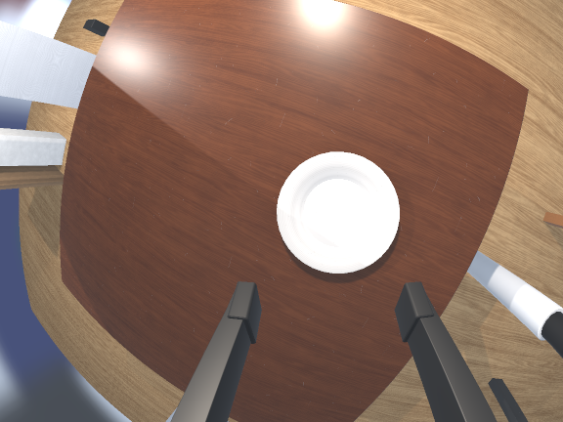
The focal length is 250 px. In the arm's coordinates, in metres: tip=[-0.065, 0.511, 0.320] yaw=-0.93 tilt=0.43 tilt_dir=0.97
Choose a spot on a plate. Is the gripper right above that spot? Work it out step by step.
Plate: pixel (338, 212)
Spot straight below the gripper: (345, 213)
Offset right in the image ~ -0.010 m
Offset up in the image ~ 0.001 m
Image right, in the arm's axes = (cos(yaw), sin(yaw)) = (cos(-0.93), sin(-0.93)) = (0.598, -0.802)
Image up, in the arm's axes = (-sin(yaw), cos(yaw)) = (0.802, 0.598)
Move = offset right * image right + offset up * image up = -0.010 * (0.598, -0.802) + 0.001 * (0.802, 0.598) = (-0.005, 0.009) m
Target = tip + move = (-0.065, 0.511) + (-0.005, 0.009) = (-0.070, 0.520) m
Distance to move = sqrt((-0.005)**2 + 0.009**2) = 0.010 m
Lined up (within 0.02 m)? 0.010 < 0.02, so yes
